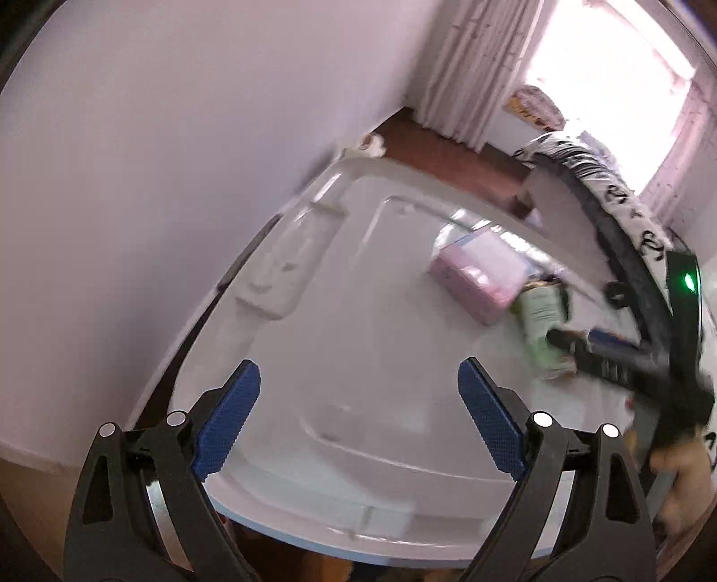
Question: How far is point (480, 96) from where the picture was taken?
Answer: about 148.2 centimeters

Question: At which pixel can you see the box, and how far away, in centimeters?
Answer: (480, 278), 26.5 centimeters

Question: If I'm looking through this camera, how far away is the table near (359, 336)?
Answer: about 23.3 centimeters

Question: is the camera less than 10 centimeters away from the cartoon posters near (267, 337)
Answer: no cartoon posters in this image

